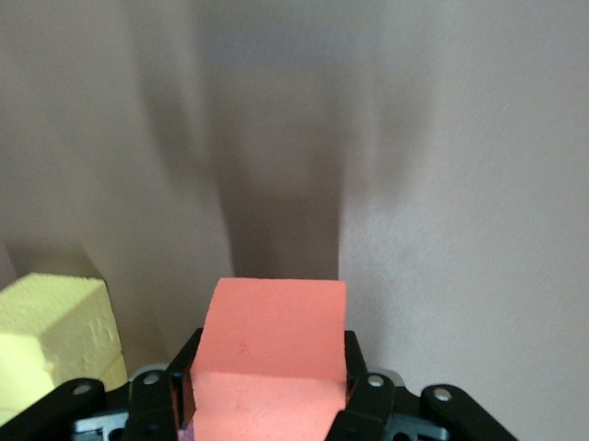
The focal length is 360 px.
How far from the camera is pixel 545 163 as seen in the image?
0.173 m

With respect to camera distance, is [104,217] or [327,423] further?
[104,217]

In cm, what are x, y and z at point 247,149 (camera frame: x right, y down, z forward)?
(-2.7, -4.1, 19.3)

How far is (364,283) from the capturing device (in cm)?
21.4

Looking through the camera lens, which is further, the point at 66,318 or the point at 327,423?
the point at 66,318

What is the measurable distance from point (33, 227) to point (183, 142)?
128mm

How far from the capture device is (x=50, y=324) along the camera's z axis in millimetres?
200

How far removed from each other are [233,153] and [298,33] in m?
0.069

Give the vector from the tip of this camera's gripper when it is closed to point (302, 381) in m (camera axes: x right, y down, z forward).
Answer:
(0.012, -0.009, -0.044)

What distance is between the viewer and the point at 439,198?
18.7cm

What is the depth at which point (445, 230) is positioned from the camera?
0.193m

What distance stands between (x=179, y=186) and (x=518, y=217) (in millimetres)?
186

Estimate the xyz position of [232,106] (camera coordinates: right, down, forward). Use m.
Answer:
(-0.034, -0.062, 0.185)

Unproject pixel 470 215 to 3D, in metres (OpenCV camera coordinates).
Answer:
(0.092, -0.005, 0.188)

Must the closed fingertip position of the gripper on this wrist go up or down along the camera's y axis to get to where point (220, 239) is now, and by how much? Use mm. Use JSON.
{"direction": "up", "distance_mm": 53}

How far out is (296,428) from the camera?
130 mm

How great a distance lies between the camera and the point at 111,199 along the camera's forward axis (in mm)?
218

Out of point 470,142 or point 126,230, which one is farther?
point 126,230

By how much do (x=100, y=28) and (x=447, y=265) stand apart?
0.223m

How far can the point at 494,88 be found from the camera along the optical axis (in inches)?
6.46

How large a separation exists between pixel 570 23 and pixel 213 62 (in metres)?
0.161

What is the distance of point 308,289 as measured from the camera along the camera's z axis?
165 mm

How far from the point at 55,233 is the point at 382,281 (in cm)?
21.4

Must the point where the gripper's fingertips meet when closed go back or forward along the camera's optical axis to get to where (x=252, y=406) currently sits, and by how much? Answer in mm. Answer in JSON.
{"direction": "back", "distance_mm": 38}

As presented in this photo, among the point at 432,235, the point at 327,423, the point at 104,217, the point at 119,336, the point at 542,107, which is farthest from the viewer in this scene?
the point at 119,336

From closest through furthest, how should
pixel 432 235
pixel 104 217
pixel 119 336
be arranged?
pixel 432 235
pixel 104 217
pixel 119 336

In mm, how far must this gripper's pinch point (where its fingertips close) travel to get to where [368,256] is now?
80
